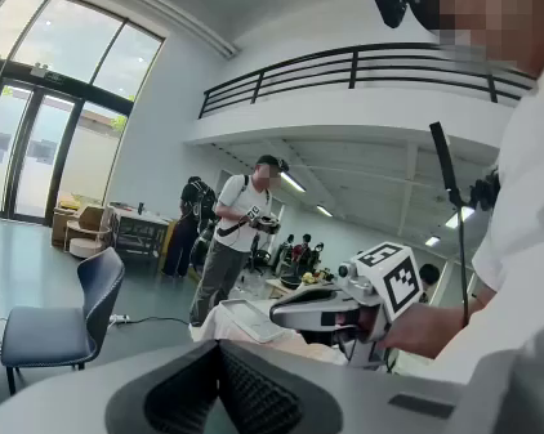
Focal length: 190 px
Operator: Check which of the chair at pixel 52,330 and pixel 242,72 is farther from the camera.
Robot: pixel 242,72
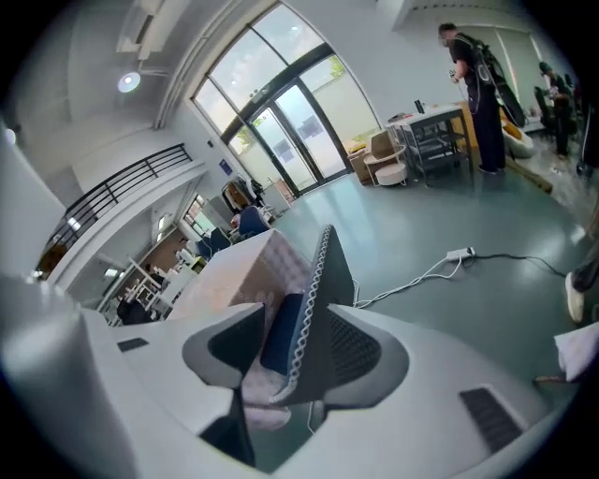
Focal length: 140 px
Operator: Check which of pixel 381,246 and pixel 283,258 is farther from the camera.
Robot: pixel 381,246
